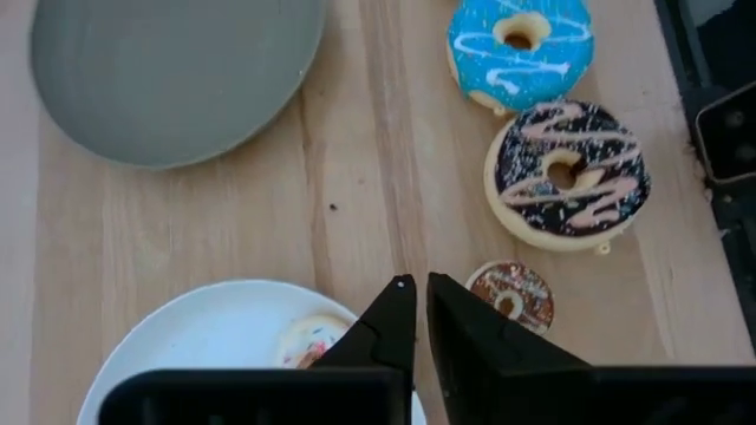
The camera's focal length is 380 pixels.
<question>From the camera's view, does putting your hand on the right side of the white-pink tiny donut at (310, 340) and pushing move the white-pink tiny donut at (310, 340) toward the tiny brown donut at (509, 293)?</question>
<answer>no</answer>
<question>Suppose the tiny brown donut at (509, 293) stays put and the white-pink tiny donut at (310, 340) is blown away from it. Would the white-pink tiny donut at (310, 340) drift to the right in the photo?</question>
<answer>no</answer>
